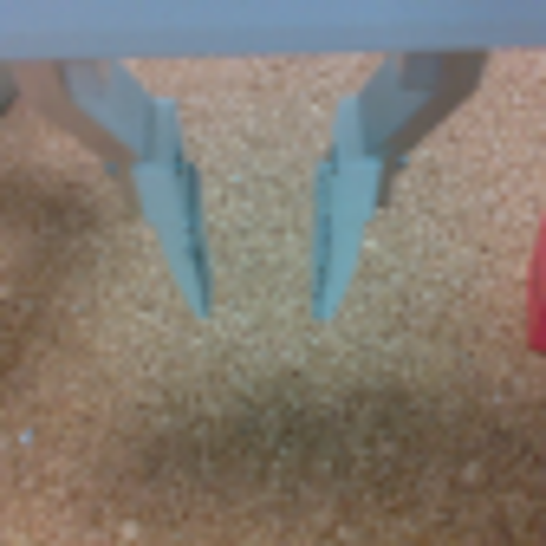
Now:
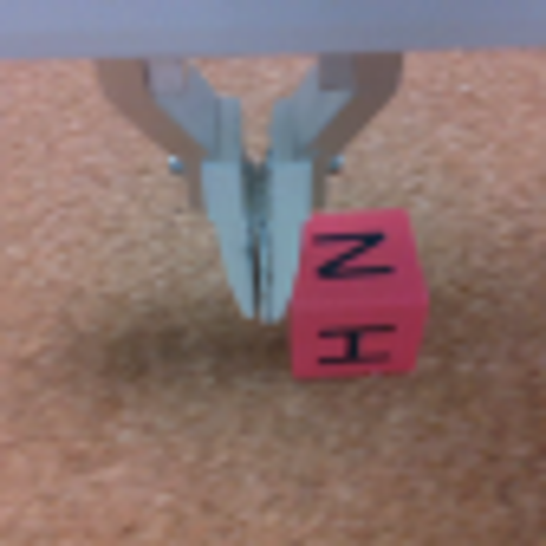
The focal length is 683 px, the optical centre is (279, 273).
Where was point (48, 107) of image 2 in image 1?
[491, 85]
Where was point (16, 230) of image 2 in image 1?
[486, 182]
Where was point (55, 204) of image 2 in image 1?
[515, 166]
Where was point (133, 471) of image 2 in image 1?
out of view
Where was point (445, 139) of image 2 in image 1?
out of view
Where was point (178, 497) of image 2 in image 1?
out of view
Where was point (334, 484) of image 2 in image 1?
out of view
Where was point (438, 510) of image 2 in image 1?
out of view
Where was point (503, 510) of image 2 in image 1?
out of view
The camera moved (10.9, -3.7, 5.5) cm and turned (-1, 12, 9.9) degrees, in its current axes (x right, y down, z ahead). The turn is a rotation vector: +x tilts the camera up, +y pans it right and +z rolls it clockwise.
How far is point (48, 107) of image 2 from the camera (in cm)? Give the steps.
In image 1: (491, 85)
Lens distortion: small
With the camera's turn undone = (491, 85) rotated by (1, -12, -9.9) degrees = (308, 59)
Disparity in x = 308 − 48 = 260 px
Pixels from centre = 308 − 279 = 29 px
Depth = (focal length × move right − pixels from centre × move ahead) ÷ disparity = (683 × 10.9 − 29 × 5.5) ÷ 260 = (7444.7 − 159.5) ÷ 260 = 7285.2 ÷ 260 = 28.0 cm
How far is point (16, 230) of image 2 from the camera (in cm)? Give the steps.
In image 1: (486, 182)
Lens distortion: small
With the camera's turn undone = (486, 182) rotated by (1, -12, -9.9) degrees = (319, 152)
Disparity in x = 319 − 16 = 303 px
Pixels from centre = 319 − 279 = 40 px
Depth = (focal length × move right − pixels from centre × move ahead) ÷ disparity = (683 × 10.9 − 40 × 5.5) ÷ 303 = (7444.7 − 220) ÷ 303 = 7224.7 ÷ 303 = 23.8 cm
